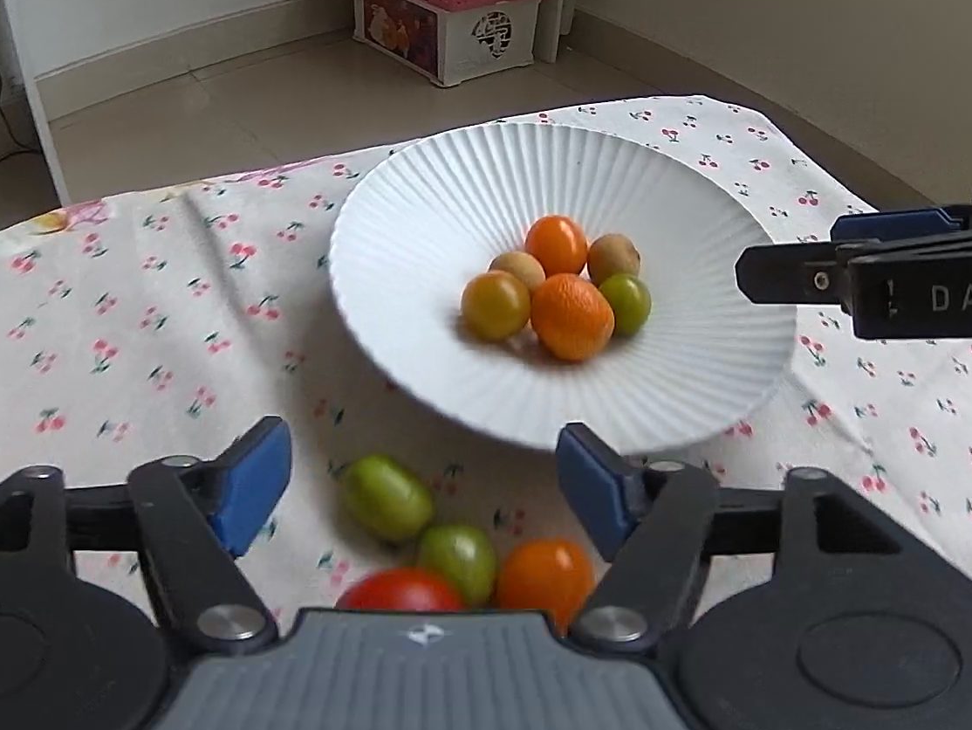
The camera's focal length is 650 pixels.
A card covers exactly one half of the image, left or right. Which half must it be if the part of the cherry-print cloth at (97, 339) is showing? right
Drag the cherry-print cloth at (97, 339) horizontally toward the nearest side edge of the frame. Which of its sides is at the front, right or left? left
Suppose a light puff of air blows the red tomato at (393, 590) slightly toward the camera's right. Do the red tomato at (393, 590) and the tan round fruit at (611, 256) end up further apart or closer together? closer together
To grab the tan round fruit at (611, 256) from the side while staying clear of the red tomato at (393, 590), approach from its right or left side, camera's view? right
